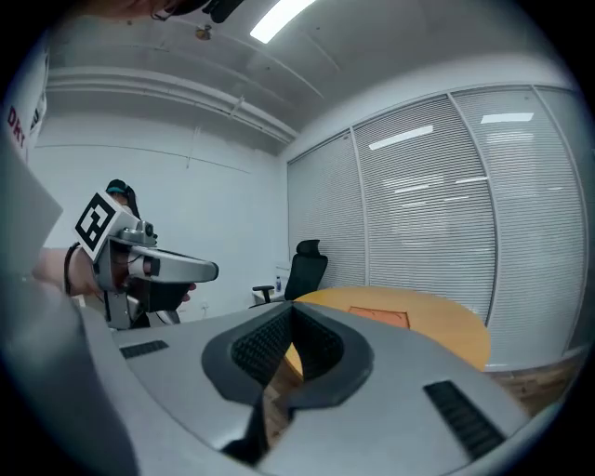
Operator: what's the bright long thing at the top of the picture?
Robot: it's a ceiling light.
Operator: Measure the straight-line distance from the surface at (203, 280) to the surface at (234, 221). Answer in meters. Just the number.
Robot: 1.77
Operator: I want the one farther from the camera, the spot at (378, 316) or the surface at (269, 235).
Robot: surface at (269, 235)
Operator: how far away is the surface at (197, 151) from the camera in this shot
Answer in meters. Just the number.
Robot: 1.40
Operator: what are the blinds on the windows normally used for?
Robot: blocking light and giving privacy
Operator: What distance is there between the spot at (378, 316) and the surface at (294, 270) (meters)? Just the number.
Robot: 1.18
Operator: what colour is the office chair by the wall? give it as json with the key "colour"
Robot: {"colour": "black"}
